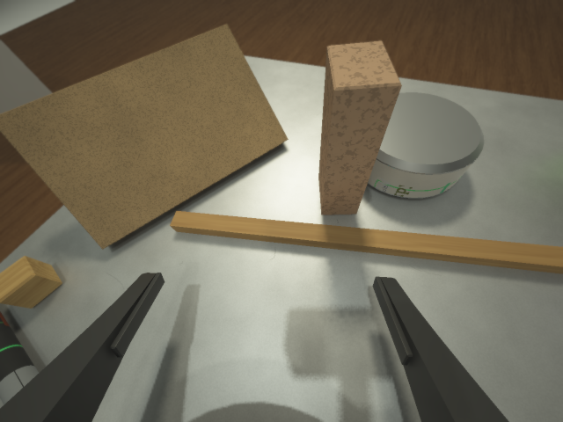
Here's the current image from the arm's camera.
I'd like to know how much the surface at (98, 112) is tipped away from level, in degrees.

roughly 44 deg

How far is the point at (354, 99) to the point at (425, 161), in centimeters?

roughly 8.1 centimetres

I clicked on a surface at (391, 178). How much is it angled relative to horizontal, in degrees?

roughly 90 deg

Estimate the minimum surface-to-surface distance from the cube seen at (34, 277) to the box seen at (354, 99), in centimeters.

roughly 18.8 centimetres

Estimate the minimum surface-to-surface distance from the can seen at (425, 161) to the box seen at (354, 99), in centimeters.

roughly 0.4 centimetres

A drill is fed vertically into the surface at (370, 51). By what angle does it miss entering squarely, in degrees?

roughly 0 deg

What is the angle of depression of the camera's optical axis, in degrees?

roughly 58 deg

